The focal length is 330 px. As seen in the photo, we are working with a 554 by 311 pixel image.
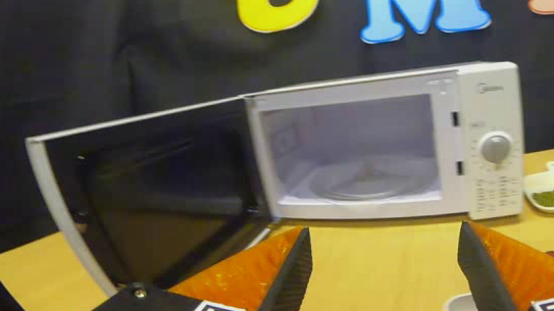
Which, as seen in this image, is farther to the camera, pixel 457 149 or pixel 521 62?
pixel 521 62

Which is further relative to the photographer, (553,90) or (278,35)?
(278,35)

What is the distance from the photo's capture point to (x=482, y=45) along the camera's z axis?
2.141 feet

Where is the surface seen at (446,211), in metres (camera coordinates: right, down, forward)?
(0.217, 0.094, 0.401)

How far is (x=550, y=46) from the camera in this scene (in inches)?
22.44

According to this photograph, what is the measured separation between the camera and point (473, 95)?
12.95 inches

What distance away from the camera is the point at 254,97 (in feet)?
1.51

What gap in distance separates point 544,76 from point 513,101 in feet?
1.59

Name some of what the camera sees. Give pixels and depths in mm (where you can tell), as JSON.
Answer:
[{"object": "wooden table", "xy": [384, 310], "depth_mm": 287}, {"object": "microwave", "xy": [384, 142]}, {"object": "round glass turntable", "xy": [365, 179]}]

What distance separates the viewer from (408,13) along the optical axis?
2.337 ft

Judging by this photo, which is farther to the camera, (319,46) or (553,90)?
(319,46)

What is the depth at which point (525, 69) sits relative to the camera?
2.017ft

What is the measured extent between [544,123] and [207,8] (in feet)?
3.47

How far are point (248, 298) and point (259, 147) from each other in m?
0.39

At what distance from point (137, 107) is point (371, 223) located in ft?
3.14

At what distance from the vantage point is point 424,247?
374 mm

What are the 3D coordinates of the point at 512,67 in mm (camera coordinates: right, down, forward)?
(261, -108, 295)

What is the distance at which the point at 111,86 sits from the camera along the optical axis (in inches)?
40.92
